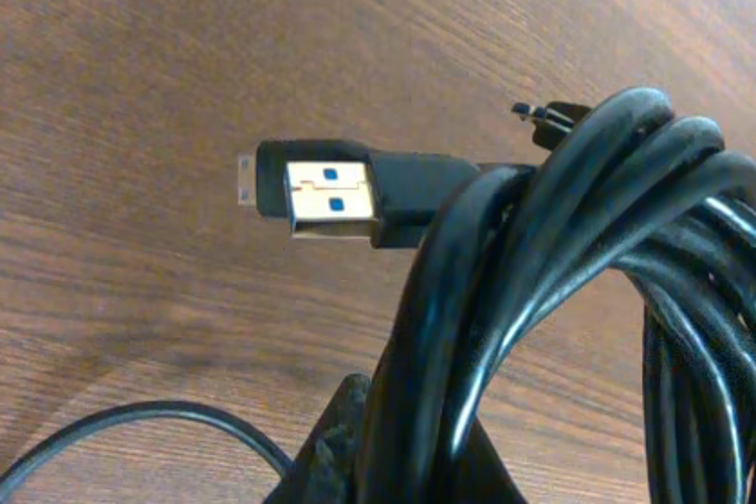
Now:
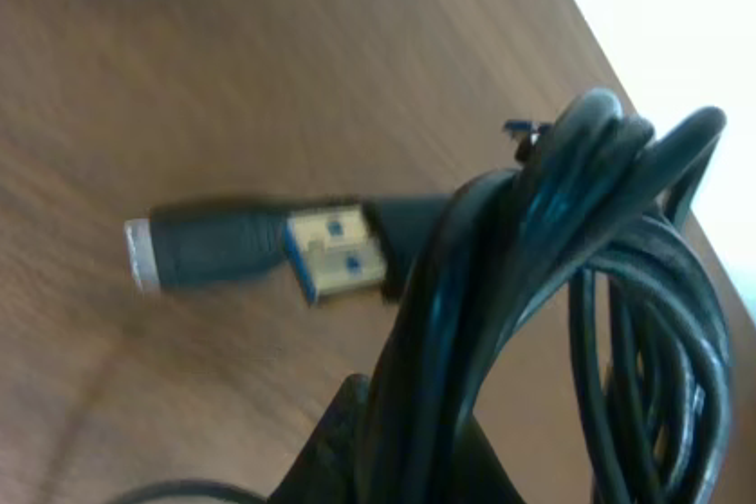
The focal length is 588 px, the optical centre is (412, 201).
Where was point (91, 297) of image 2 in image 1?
[108, 337]
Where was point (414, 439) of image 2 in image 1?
on the gripper
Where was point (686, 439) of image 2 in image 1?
moved
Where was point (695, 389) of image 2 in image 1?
moved
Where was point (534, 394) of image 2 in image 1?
hidden
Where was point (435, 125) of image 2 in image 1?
[464, 7]
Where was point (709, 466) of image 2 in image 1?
moved
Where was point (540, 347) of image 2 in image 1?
hidden
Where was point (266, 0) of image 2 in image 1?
out of view
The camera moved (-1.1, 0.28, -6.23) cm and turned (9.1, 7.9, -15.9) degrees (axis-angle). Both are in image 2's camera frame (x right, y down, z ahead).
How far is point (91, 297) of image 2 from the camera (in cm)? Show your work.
Match in image 1: (108, 337)
Lens distortion: small
Without the rotation = (108, 337) rotated by (-9.1, -7.9, 15.9) degrees = (-63, 342)
Parallax in x = -63 - 91 = -154 px
Pixels from centre = -63 - 412 = -475 px
Depth = (focal length * move right - pixels from centre * move ahead) / parallax = (588 * (-1.1) - (-475) * (-6.23)) / (-154) = (-646.8 - 2959.25) / (-154) = -3606.05 / (-154) = 23.4 cm
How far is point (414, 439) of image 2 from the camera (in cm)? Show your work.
Match in image 1: it moves with the camera, so can't triangulate
Depth by eye ≈ 7.0 cm
